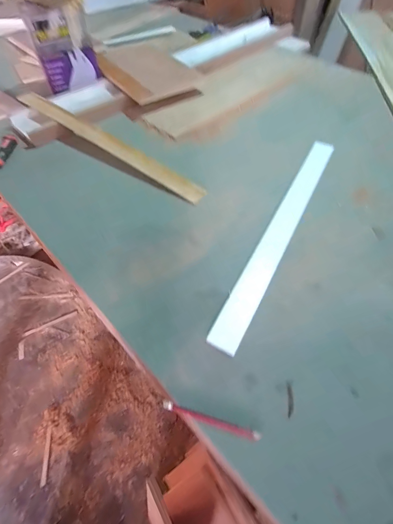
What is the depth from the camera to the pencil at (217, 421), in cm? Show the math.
Opposite edges: (162, 404), (260, 438)
Actual span parallel to the image plane ≈ 14.2 cm
Span in the image = √((260 − 162)² + (438 − 404)²) = 104 px
Focal length ≈ 280 px
Distance from the camera = focal length × actual span / span in the image = 280 × 14.2 / 104 = 38.2 cm
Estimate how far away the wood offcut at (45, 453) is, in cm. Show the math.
Opposite edges: (50, 425), (42, 487)
Actual span parallel to the image plane ≈ 22.8 cm
Span in the image = √((50 − 42)² + (487 − 425)²) = 63 px
Distance from the camera = focal length × actual span / span in the image = 280 × 22.8 / 63 = 101.3 cm
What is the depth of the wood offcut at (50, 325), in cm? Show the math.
Opposite edges: (22, 336), (77, 312)
Actual span parallel to the image plane ≈ 28.1 cm
Span in the image = √((77 − 22)² + (336 − 312)²) = 60 px
Distance from the camera = focal length × actual span / span in the image = 280 × 28.1 / 60 = 131.1 cm
